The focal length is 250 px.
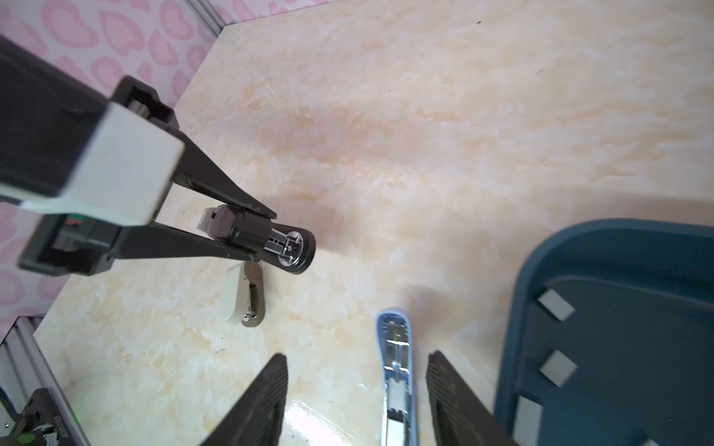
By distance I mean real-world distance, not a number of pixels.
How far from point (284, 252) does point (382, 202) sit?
0.381 ft

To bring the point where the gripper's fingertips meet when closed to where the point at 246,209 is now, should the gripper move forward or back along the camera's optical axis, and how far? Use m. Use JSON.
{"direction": "forward", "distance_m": 0.081}

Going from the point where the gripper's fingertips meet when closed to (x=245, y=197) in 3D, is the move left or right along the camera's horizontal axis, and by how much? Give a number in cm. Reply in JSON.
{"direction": "left", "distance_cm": 7.4}

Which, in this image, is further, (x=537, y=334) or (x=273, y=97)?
(x=273, y=97)

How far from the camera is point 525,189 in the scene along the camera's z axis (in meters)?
0.217

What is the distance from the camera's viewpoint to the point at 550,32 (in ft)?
0.858

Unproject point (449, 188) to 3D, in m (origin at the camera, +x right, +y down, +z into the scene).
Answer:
(0.092, -0.031, 0.243)

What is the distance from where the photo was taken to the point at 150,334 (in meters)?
0.332

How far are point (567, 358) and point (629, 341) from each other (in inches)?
1.41

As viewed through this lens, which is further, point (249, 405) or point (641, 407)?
point (641, 407)

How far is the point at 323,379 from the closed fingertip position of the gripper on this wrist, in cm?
15.8

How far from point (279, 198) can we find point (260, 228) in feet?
0.519

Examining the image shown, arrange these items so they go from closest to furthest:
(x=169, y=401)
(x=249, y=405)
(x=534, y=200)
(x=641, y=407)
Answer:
(x=249, y=405) < (x=641, y=407) < (x=534, y=200) < (x=169, y=401)

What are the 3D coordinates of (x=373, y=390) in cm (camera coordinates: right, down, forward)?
(1.5, 13.0, 20.8)

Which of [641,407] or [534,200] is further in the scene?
[534,200]

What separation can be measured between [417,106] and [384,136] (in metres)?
0.051

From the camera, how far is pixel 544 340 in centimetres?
17.1

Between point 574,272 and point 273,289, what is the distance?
0.891 ft

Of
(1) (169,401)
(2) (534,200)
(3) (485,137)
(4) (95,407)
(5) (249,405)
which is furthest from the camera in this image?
(4) (95,407)

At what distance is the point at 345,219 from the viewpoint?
10.92 inches

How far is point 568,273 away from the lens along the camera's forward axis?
6.97 inches

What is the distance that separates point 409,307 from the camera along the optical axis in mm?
220

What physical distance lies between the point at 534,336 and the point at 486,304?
0.034 m

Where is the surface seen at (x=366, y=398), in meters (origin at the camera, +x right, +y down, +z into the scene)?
(0.010, 0.136, 0.207)

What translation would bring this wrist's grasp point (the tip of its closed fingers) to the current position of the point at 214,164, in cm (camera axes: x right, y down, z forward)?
(-8.5, -8.4, 5.8)

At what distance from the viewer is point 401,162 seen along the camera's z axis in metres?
0.275

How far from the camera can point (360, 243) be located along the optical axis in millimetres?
260
